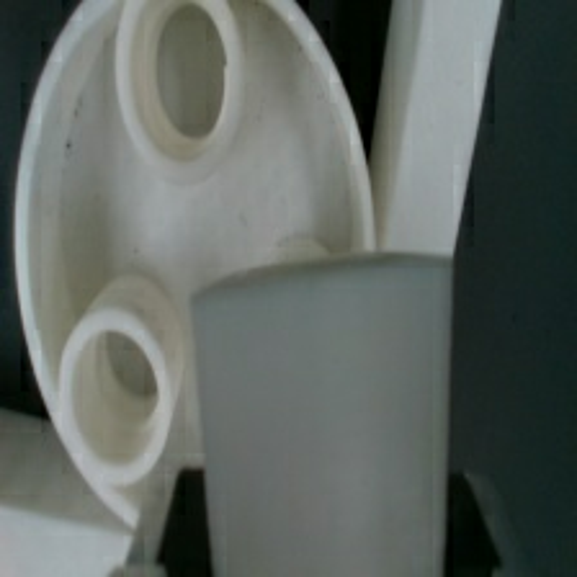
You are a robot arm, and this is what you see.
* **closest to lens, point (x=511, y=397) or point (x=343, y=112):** point (x=343, y=112)
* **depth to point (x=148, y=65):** 122 mm
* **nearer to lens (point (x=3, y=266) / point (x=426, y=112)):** point (x=426, y=112)
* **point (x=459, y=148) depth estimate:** 116 mm
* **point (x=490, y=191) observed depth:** 151 mm
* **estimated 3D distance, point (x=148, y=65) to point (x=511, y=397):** 154 mm
